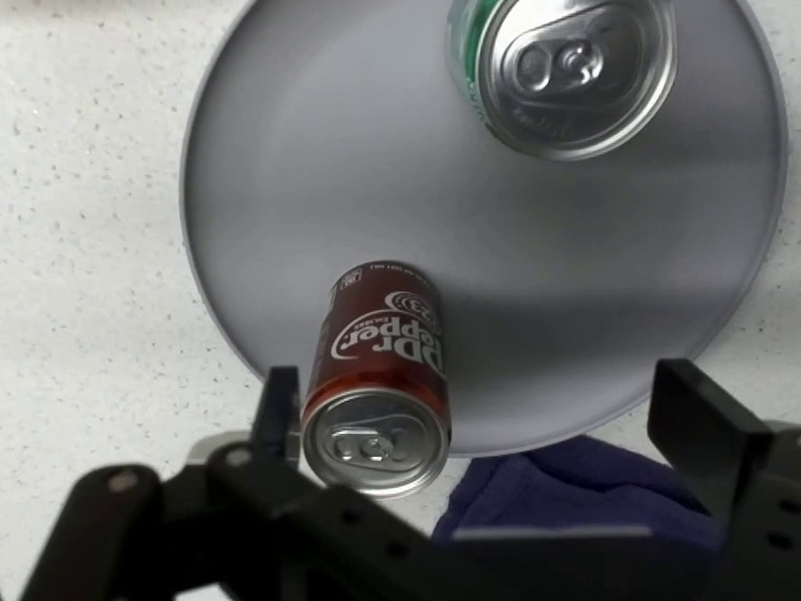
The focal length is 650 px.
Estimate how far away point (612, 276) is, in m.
0.318
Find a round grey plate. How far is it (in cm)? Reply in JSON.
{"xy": [591, 256], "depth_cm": 31.4}
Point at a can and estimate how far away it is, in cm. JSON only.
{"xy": [376, 413], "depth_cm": 23.3}
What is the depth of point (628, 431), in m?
0.366
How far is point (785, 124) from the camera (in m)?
0.277
